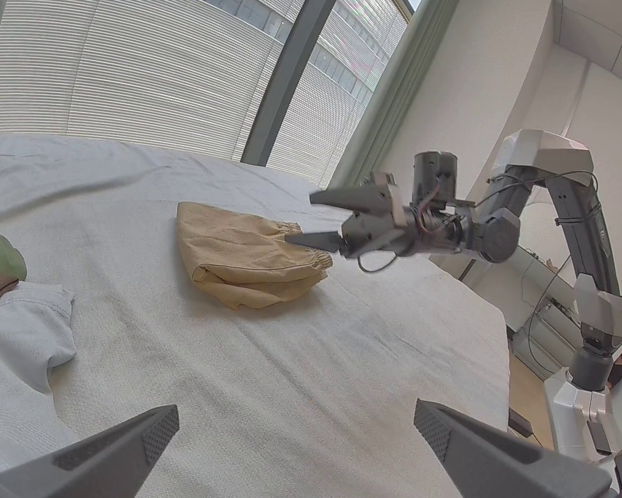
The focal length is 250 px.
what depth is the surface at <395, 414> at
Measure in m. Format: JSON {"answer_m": 0.269}
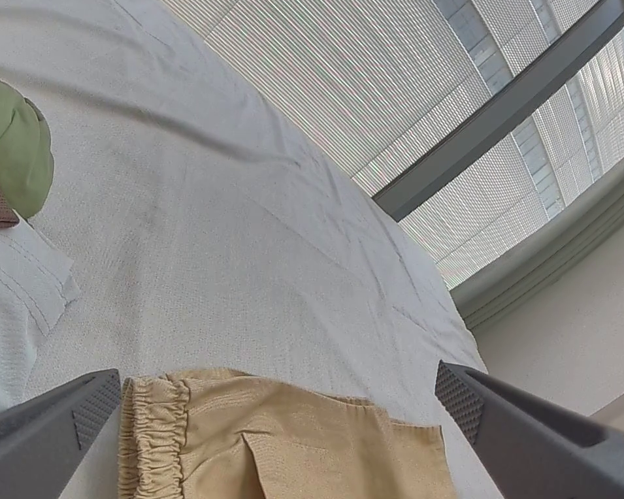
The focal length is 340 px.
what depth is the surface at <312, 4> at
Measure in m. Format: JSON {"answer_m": 0.954}
